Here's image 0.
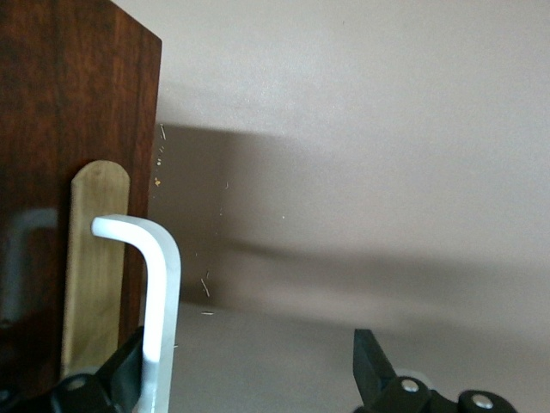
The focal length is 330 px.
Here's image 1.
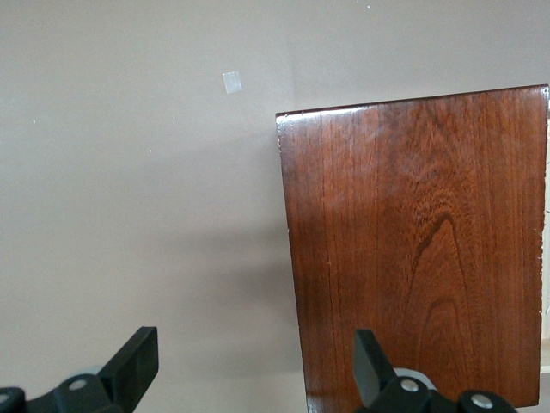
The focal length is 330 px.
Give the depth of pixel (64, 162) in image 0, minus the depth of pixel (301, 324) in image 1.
-22.0 centimeters
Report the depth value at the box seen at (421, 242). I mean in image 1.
33.3 centimeters
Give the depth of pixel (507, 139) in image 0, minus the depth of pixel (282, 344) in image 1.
-32.8 centimeters
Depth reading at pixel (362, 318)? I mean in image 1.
34.7 centimeters
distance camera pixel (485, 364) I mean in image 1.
35.9 centimeters
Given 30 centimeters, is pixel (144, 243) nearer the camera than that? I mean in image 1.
no
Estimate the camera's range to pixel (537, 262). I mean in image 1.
33.8 centimeters
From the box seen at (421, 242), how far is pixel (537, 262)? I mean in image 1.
12.4 centimeters
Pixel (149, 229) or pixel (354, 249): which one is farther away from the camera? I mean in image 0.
pixel (354, 249)
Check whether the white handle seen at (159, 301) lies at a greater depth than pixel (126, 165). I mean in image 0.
no
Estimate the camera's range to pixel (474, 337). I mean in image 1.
35.3 centimeters
